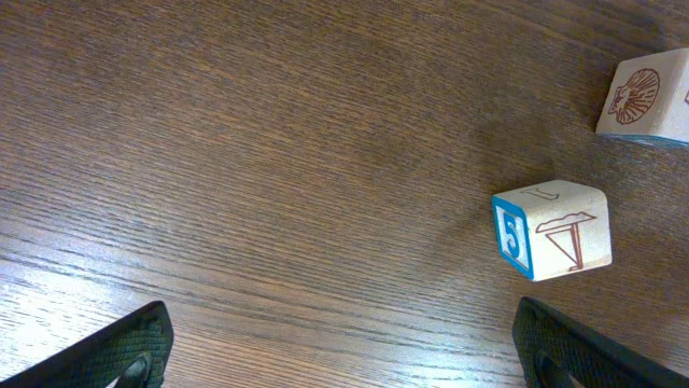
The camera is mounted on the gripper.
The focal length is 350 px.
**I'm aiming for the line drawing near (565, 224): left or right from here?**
Right

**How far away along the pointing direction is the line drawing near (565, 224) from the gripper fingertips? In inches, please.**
1.6 inches

